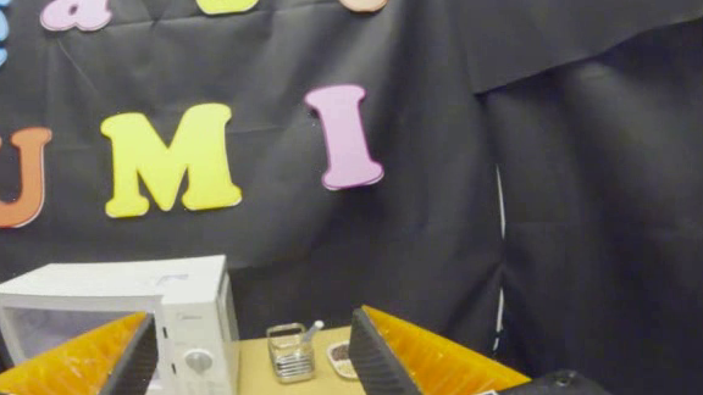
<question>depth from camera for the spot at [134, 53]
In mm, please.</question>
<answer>Its depth is about 872 mm.</answer>
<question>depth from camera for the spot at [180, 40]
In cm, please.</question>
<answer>Depth: 90.9 cm.</answer>
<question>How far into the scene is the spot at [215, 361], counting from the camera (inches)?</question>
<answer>Roughly 20.4 in.</answer>
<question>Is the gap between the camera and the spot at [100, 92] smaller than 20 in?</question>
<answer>No.</answer>
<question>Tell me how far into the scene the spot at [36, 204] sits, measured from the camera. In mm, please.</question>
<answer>767 mm, roughly.</answer>
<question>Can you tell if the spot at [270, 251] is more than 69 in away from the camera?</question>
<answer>No.</answer>
